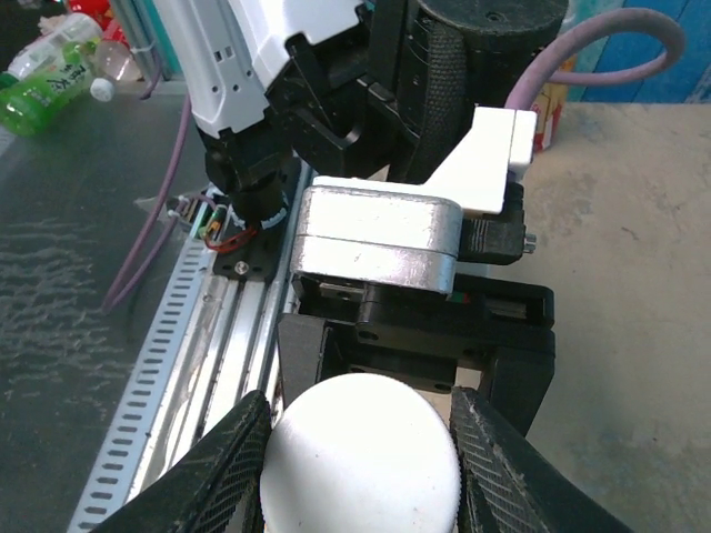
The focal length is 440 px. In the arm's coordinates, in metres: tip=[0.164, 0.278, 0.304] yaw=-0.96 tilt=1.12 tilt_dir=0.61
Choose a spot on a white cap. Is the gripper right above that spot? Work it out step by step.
White cap: at (361, 455)
Spot straight below the gripper: (362, 412)
Gap right in the picture ≈ -0.001 m
Gap up in the picture ≈ -0.012 m
Picture right, in the arm's axes = (cos(yaw), sin(yaw)) = (cos(-0.96), sin(-0.96)) = (0.574, -0.819)
Picture up, in the arm's axes = (-sin(yaw), cos(yaw)) = (0.819, 0.574)
Move = gap right × picture right + gap up × picture up = -0.001 × (0.574, -0.819) + (-0.012) × (0.819, 0.574) = (-0.010, -0.006) m
Goal = tip + move = (0.164, 0.278) + (-0.010, -0.006) = (0.154, 0.272) m
Length of the move = √((-0.010)² + (-0.006)²) = 0.012 m
Lined up (within 0.02 m)? 0.012 < 0.02, so yes
